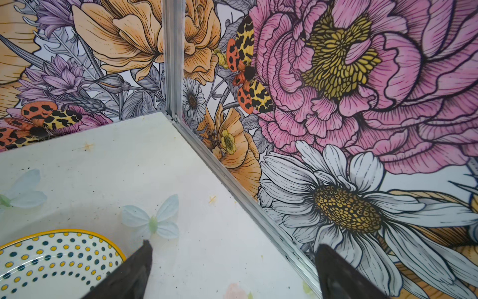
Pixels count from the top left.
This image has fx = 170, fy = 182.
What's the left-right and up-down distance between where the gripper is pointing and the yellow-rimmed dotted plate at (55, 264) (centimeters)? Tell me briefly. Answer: Adjust 24.9 centimetres left and 13.9 centimetres down.
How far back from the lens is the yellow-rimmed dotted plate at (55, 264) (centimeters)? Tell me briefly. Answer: 23.0 centimetres or so.
